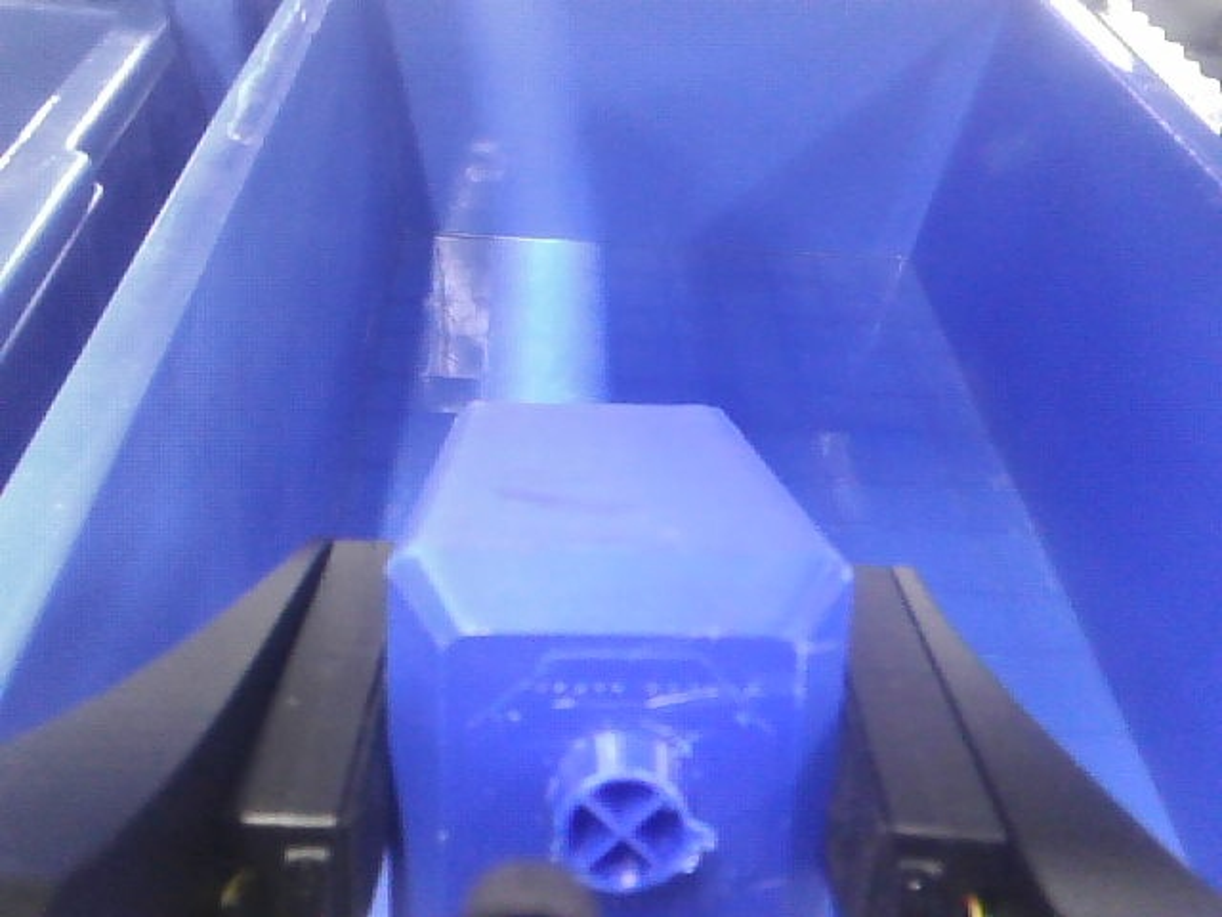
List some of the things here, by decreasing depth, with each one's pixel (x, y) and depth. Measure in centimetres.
blue plastic bin: [951, 270]; 50.5 cm
blue plastic bin: [104, 106]; 31.1 cm

